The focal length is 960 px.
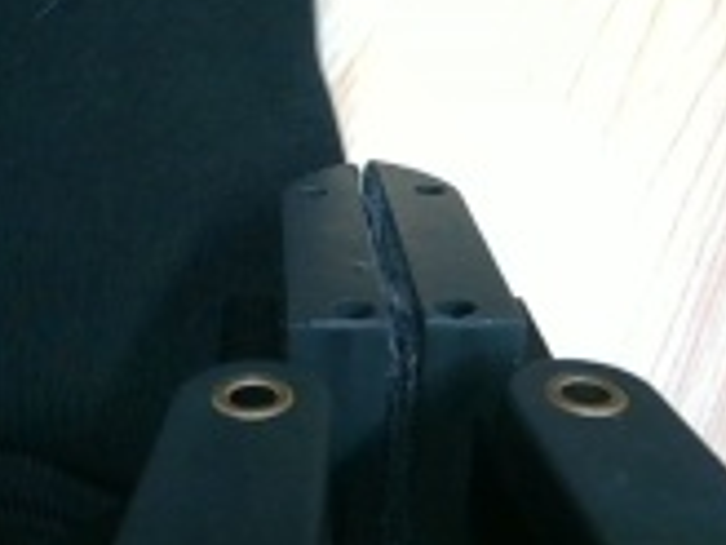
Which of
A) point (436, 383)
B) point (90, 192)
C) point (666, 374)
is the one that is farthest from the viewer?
point (666, 374)

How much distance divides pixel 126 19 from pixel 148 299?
0.036 meters

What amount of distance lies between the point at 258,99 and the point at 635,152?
60mm

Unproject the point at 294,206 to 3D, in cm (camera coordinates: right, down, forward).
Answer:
(-0.8, -0.7, 10.2)

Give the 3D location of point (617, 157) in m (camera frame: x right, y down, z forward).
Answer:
(0.037, -0.017, 0.145)

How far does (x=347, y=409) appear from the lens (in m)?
0.085

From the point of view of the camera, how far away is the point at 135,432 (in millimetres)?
102

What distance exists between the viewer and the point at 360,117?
0.416 ft

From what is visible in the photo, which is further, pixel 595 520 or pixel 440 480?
pixel 440 480

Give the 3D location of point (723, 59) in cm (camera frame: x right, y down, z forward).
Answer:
(5.8, -3.4, 15.8)

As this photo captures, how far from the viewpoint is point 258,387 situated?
0.078 m

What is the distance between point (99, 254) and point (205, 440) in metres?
0.043

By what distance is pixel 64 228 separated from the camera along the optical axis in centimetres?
10.6

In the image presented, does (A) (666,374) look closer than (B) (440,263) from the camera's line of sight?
No

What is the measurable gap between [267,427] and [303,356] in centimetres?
1.2

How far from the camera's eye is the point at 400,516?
8.7 centimetres

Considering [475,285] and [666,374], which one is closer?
[475,285]

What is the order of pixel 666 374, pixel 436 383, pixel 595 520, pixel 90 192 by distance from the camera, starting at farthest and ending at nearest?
pixel 666 374 → pixel 90 192 → pixel 436 383 → pixel 595 520

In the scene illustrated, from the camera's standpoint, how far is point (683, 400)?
0.448 feet

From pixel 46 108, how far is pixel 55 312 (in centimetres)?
2.5

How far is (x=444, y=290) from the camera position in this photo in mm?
88

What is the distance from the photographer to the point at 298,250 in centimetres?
9.3

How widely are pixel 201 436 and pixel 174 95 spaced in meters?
0.057
